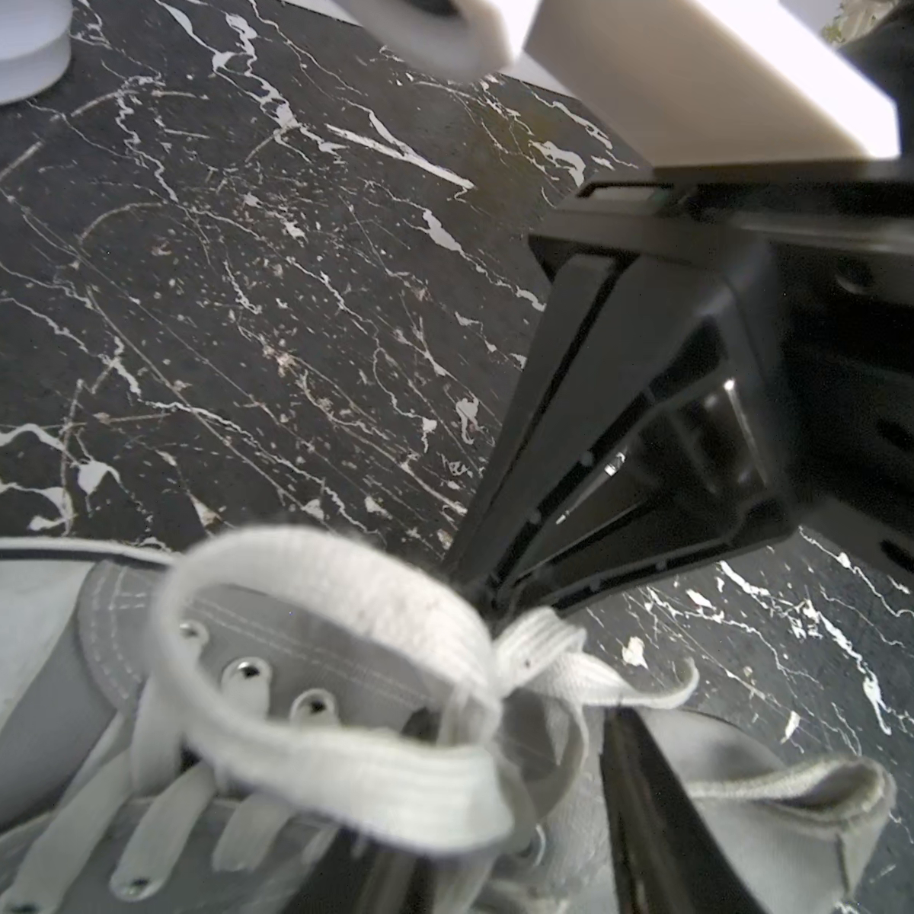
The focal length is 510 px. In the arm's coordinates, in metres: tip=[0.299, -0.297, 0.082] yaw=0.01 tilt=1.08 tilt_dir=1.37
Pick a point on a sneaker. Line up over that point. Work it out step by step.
Sneaker: at (111, 728)
Going straight down, the gripper lands at: (443, 758)
Gap right in the image ≈ -0.074 m
Gap up in the image ≈ 0.001 m
Image right, in the arm's axes = (cos(yaw), sin(yaw)) = (cos(0.01), sin(0.01)) = (1.000, 0.010)
Image up, in the arm's axes = (-sin(yaw), cos(yaw)) = (-0.010, 1.000)
Move = gap right · image right + gap up · image up = -0.074 · (1.000, 0.010) + 0.001 · (-0.010, 1.000) = (-0.074, 0.000) m
Goal = tip + move = (0.299, -0.297) + (-0.074, 0.000) = (0.225, -0.297) m
Length of the move = √((-0.074)² + 0.000²) = 0.074 m
Lined up already (within 0.02 m)? 0.074 ≥ 0.02, so no
